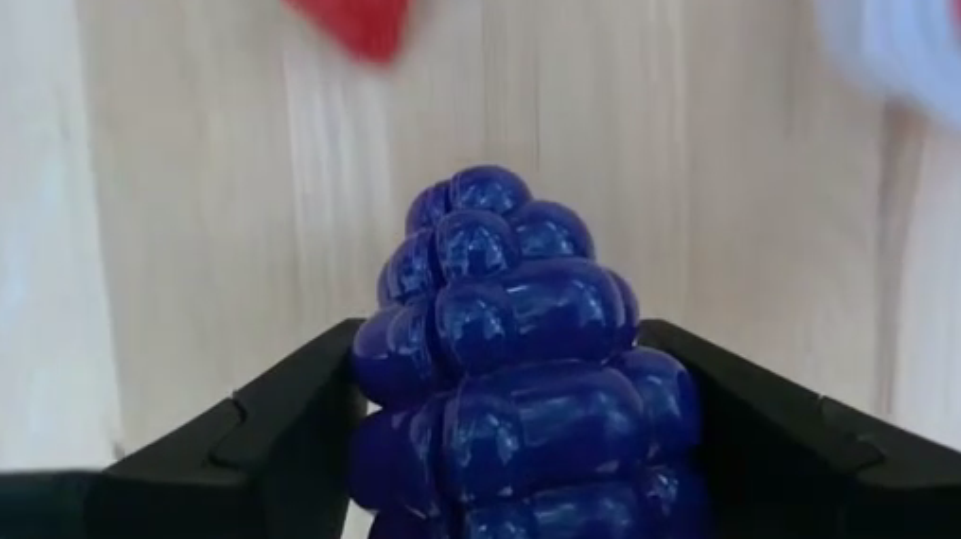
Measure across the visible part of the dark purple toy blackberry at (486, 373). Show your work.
True size ≈ 4.5 cm
Edges: (354, 373), (685, 373)
Size in the image = 685 − 354 = 331 px
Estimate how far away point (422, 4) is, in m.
0.140
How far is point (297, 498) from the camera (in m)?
0.070
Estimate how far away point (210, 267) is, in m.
0.147
